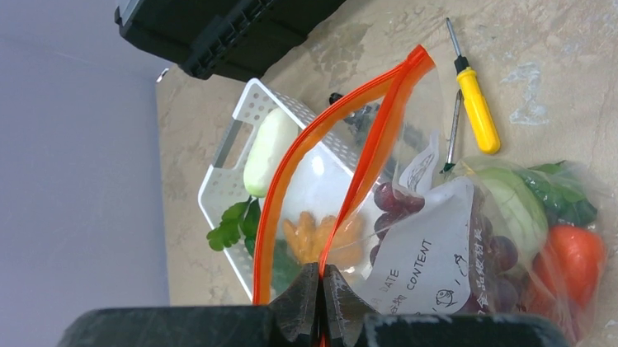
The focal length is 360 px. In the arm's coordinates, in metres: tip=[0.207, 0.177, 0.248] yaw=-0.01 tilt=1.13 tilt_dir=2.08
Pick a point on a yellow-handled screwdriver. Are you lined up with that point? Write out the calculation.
Yellow-handled screwdriver: pixel (474, 100)
Where the gripper would land if lowered straight down: (517, 256)
Offset right in the picture ≈ -0.017 m
Offset up in the picture ≈ 0.143 m
Picture right, in the arm's axes = (cos(yaw), sin(yaw)) = (cos(-0.01), sin(-0.01)) = (1.000, -0.010)
Picture up, in the arm's axes = (-sin(yaw), cos(yaw)) = (0.010, 1.000)
Move = offset right * picture right + offset up * picture up = -0.017 * (1.000, -0.010) + 0.143 * (0.010, 1.000) = (-0.016, 0.143) m
Target = tip + move = (0.207, 0.177) + (-0.016, 0.143) = (0.191, 0.320) m
Length of the move = sqrt((-0.016)^2 + 0.143^2) = 0.144 m
Lined up (within 0.02 m)? 0.144 >= 0.02, so no
